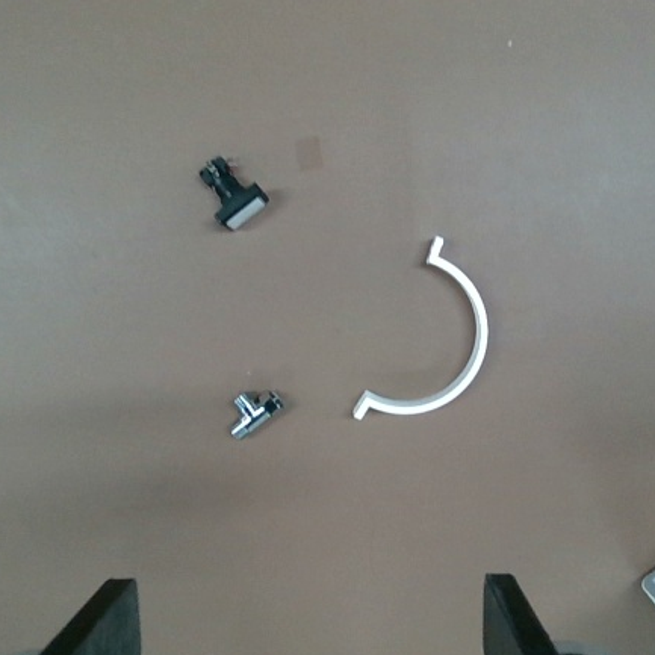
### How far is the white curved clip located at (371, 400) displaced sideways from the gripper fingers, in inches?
1.2 in right.

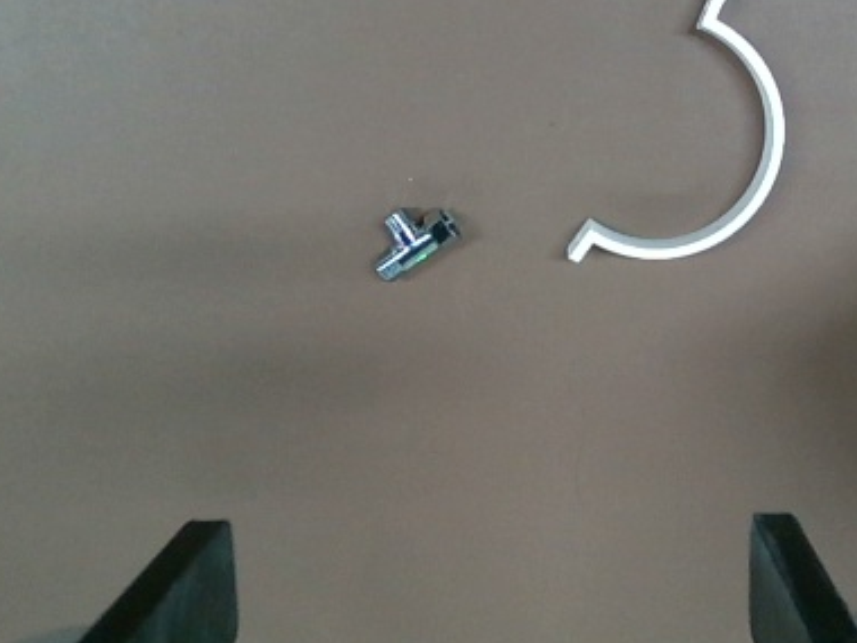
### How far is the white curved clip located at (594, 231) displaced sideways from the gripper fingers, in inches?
1.4 in right.

